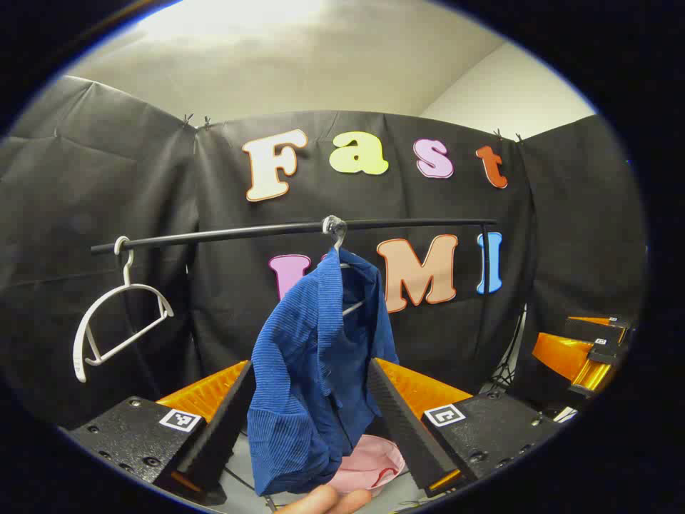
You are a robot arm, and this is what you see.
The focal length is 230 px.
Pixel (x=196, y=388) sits 8.4 cm from the camera.
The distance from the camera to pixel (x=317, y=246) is 76.3 cm.
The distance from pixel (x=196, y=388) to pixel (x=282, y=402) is 13.0 cm.
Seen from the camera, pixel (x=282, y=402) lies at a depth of 18.1 cm.
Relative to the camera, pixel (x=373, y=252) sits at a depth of 78.2 cm.
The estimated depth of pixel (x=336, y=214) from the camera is 77.1 cm.
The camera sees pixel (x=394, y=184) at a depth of 80.4 cm.
